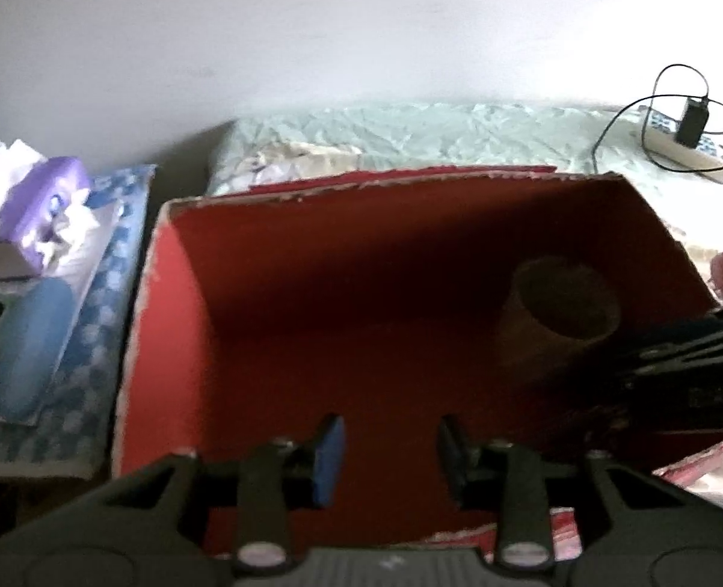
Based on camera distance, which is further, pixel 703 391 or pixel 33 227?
pixel 33 227

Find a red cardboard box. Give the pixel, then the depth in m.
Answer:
(165,337), 0.209 m

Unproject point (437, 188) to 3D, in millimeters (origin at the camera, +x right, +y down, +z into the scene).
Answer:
(43, -61, 250)

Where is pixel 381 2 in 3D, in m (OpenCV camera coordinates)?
(0.018, -0.376, 0.488)

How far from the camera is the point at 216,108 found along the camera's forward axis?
22.52 inches

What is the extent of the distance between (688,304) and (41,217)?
0.580m

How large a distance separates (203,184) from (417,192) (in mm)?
506

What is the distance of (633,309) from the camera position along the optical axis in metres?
0.259

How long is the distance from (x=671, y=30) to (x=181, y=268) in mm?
765

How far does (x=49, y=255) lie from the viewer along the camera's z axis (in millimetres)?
404

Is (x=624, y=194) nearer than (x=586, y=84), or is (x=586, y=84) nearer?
(x=624, y=194)

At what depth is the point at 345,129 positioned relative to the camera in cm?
54.4

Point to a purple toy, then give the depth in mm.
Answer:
(42, 198), 401 mm

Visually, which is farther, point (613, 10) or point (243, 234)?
point (613, 10)

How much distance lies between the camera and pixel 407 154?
500mm

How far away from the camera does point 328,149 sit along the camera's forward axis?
0.505 m

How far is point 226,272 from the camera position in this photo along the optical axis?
275 mm

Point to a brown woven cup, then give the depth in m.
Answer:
(559,310), 0.308 m

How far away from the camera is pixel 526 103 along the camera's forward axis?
60.8cm

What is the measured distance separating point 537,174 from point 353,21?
399mm
